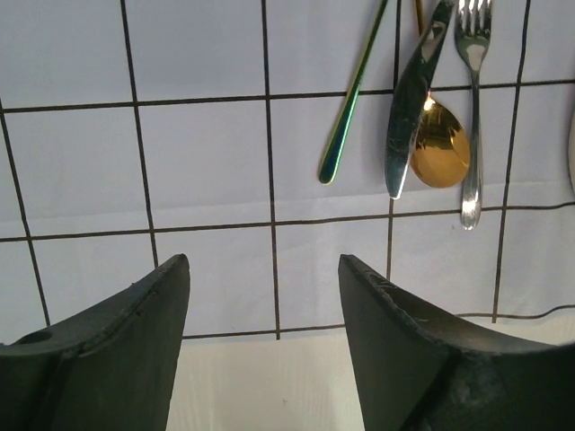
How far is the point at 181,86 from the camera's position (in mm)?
235

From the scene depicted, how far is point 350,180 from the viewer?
0.861ft

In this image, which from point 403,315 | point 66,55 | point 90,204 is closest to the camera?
point 403,315

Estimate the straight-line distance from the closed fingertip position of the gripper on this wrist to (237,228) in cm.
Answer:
11.7

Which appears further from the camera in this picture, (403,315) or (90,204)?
(90,204)

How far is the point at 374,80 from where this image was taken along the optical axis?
0.247 meters

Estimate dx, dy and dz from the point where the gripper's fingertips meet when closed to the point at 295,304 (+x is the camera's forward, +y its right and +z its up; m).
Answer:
(0.134, 0.015, -0.047)

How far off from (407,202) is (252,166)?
0.361 feet

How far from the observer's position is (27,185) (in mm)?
240

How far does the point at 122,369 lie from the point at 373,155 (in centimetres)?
21.6

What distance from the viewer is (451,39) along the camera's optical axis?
0.245m

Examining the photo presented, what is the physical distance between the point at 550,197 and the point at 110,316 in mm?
302

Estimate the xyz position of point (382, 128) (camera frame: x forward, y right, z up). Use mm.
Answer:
(256, 61, 57)

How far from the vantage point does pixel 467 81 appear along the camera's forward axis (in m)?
0.253

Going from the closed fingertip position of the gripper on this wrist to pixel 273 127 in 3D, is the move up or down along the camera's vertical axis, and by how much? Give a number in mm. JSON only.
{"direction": "up", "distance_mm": 74}

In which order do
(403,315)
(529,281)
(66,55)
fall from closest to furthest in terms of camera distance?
(403,315) < (66,55) < (529,281)

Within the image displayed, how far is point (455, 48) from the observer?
0.809 feet

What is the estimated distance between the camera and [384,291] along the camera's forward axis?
4.07 inches

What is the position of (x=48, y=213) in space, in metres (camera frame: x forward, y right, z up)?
(0.246, -0.158, 0.002)

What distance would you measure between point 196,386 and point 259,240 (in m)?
0.129

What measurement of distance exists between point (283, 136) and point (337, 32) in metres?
0.070

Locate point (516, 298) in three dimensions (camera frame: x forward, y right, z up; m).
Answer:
(0.301, 0.174, -0.063)

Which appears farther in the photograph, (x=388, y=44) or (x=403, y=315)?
(x=388, y=44)

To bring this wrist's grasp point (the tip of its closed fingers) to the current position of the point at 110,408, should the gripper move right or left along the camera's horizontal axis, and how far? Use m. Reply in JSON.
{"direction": "left", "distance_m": 0.025}

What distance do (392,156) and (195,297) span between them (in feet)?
0.542

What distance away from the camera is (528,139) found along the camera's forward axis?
268 millimetres
